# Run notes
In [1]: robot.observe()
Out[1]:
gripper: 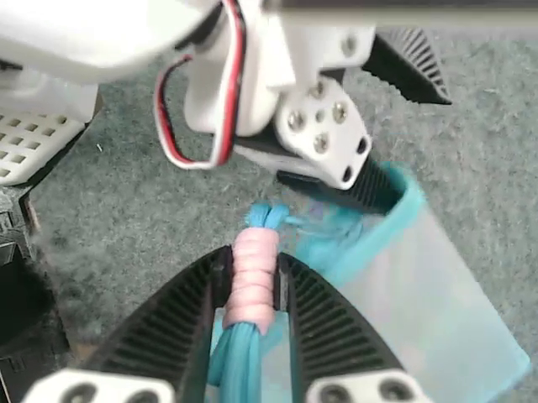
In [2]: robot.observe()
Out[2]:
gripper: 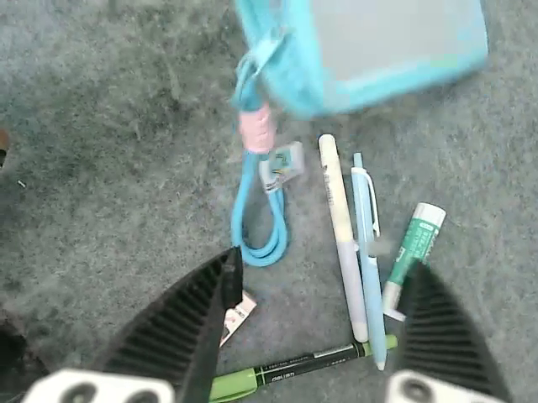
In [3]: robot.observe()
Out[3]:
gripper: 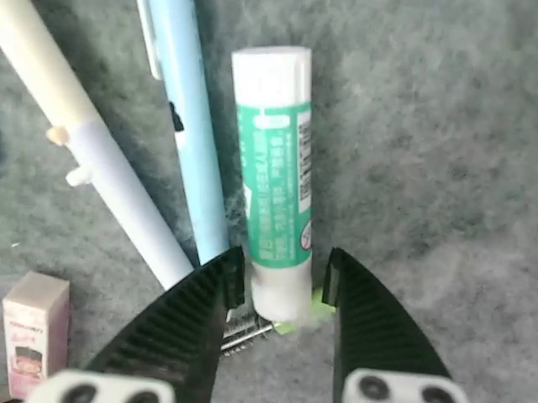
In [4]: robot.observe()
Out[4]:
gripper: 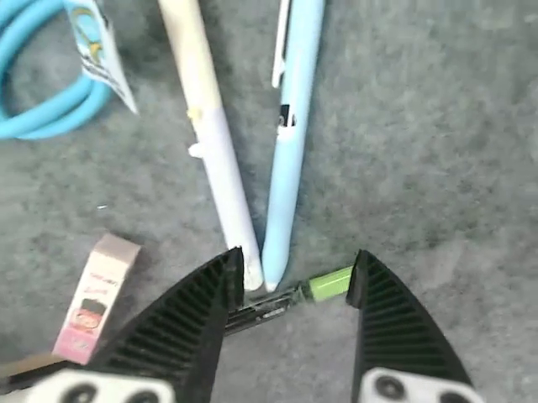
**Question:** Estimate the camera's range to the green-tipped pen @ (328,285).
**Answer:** approximately 16.9cm

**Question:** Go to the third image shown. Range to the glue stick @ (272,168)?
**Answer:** approximately 10.2cm

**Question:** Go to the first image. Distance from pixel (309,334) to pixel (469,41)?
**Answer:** approximately 28.0cm

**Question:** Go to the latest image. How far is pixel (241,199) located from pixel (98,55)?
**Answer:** approximately 7.1cm

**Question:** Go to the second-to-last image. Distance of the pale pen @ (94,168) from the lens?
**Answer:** approximately 11.5cm

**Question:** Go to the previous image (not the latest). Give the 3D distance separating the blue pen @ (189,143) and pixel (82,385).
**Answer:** approximately 6.3cm

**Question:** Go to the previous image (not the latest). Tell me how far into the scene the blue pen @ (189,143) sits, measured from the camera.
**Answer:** approximately 10.7cm

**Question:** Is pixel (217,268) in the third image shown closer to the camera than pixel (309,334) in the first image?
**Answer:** no

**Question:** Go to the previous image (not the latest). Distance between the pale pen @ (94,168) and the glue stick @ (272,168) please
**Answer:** approximately 5.5cm

